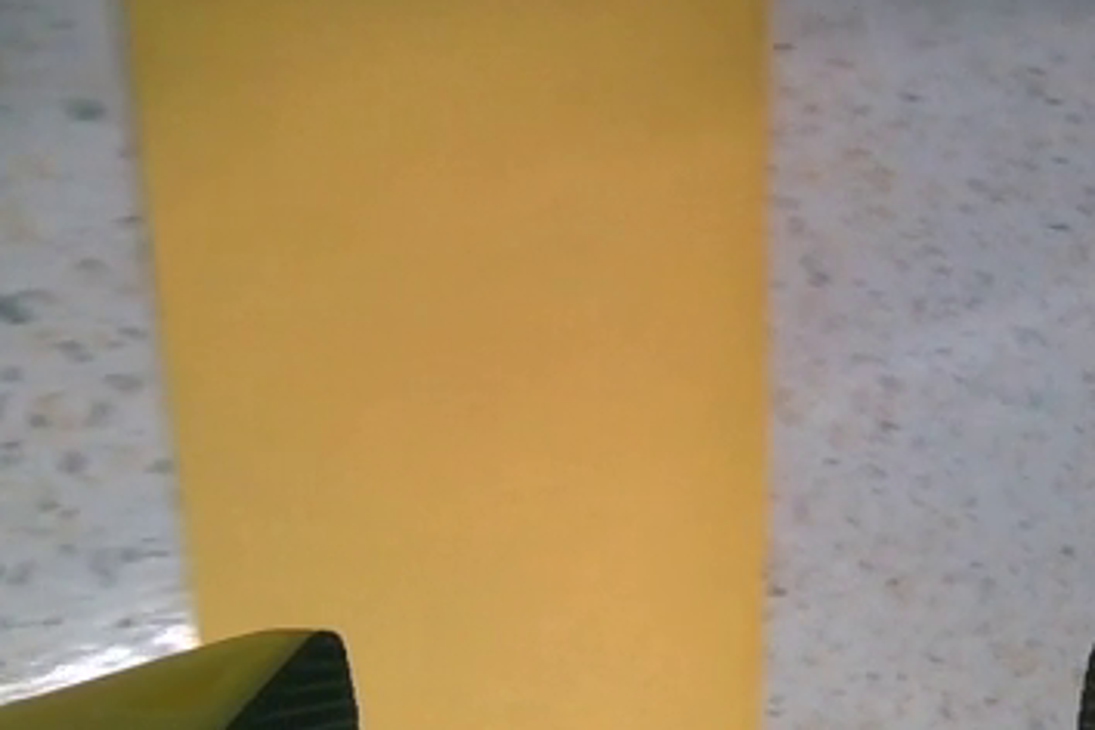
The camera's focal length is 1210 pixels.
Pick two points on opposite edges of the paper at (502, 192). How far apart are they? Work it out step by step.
Real size ≈ 9.8 cm
Edge pixels: (150, 228), (762, 166)
Size in pixels = √((762 − 150)² + (228 − 166)²) = 615 px
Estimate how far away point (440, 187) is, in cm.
17.6
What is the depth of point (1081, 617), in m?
0.281
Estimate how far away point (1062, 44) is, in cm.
24.6
